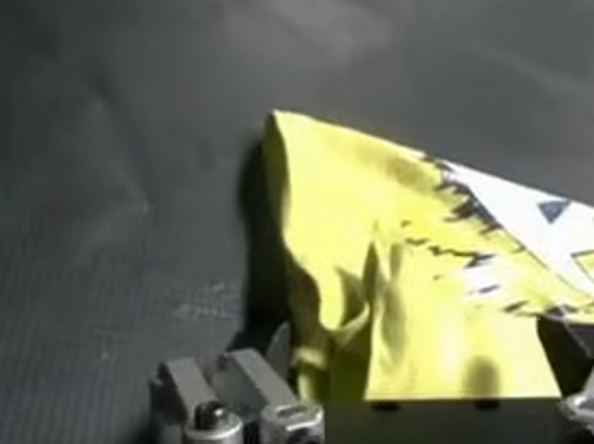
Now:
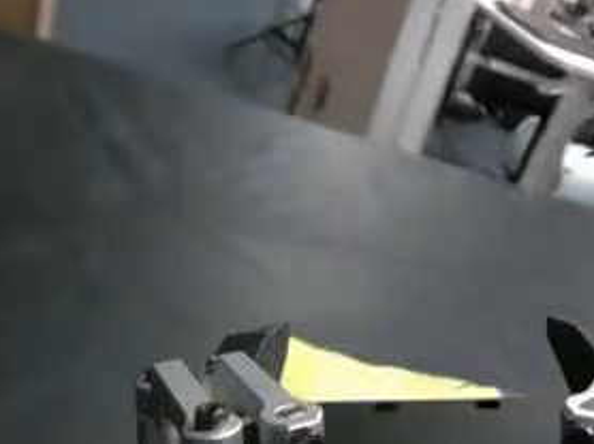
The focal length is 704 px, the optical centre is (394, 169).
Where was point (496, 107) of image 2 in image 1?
out of view
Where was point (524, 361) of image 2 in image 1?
out of view
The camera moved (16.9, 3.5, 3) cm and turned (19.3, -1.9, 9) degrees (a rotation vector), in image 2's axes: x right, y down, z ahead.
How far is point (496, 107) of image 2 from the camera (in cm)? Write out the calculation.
Same point in image 1: out of view, so can't triangulate
Depth by eye ≈ 410.4 cm
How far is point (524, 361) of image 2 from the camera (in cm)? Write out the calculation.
Same point in image 1: out of view, so can't triangulate
Depth by eye ≈ 38.7 cm
